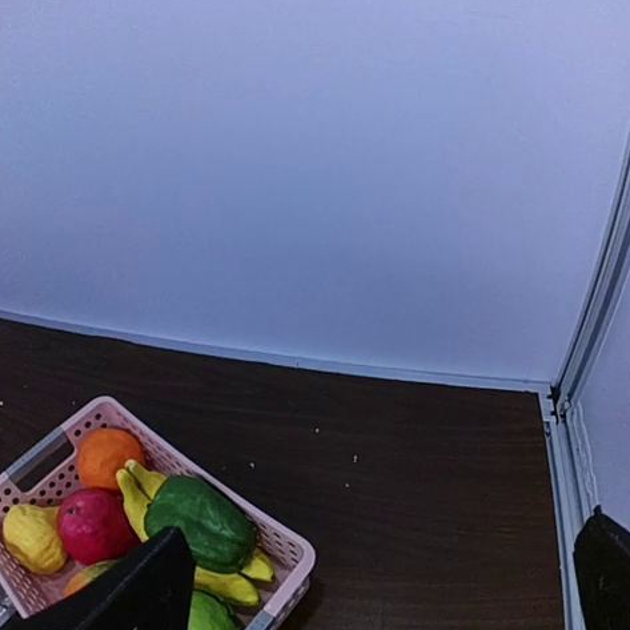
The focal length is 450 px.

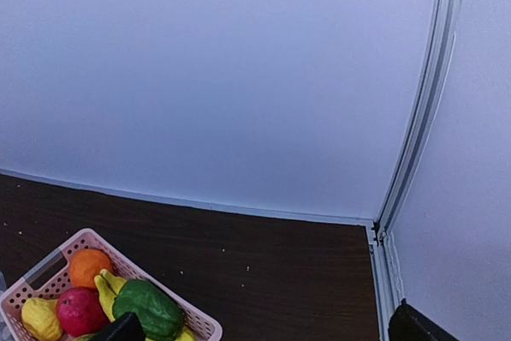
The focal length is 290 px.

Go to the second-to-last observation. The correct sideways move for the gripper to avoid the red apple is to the right.
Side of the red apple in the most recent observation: left.
